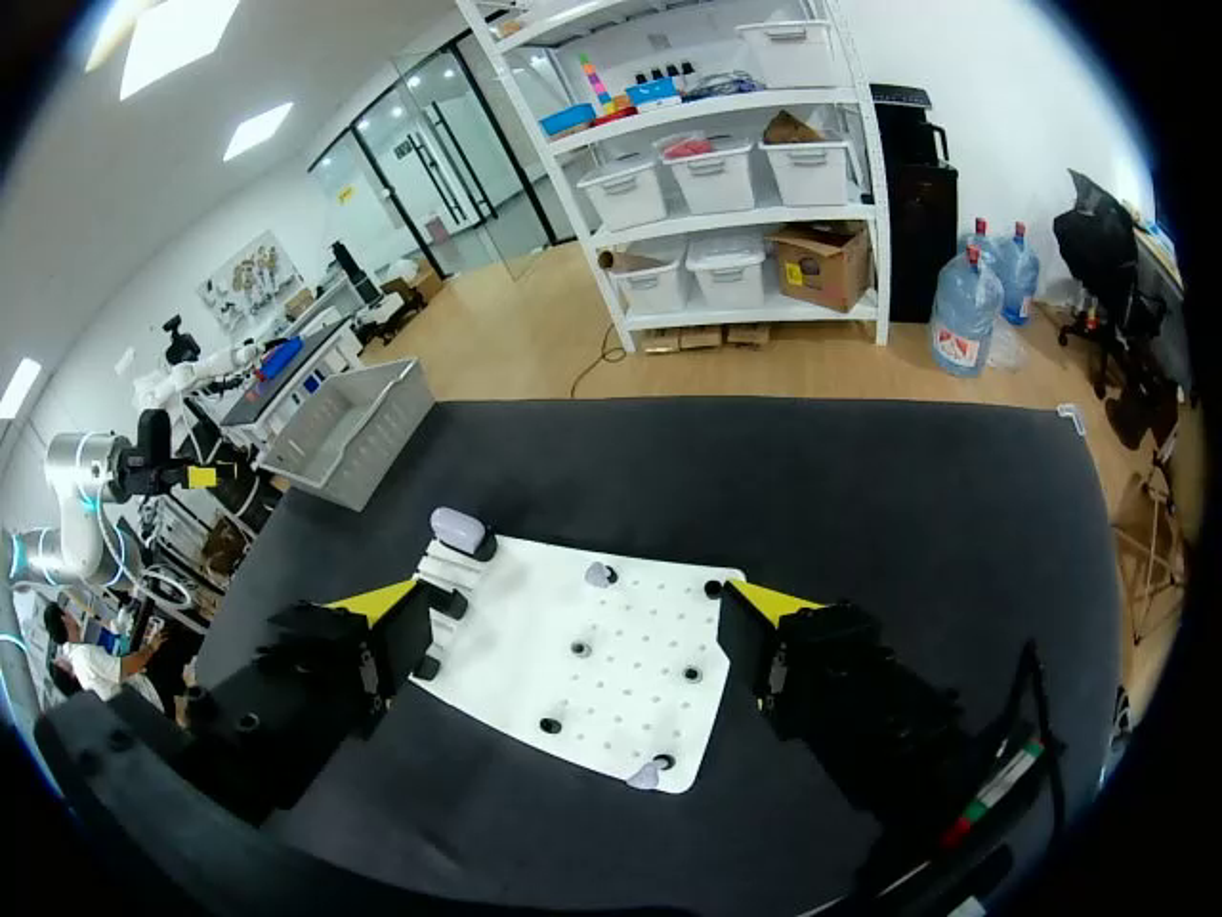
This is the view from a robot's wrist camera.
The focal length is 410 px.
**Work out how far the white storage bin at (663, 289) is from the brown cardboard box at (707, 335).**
27.7 centimeters

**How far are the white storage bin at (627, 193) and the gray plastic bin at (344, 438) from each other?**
120.5 centimeters

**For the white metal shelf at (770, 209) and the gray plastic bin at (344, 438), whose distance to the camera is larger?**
the white metal shelf

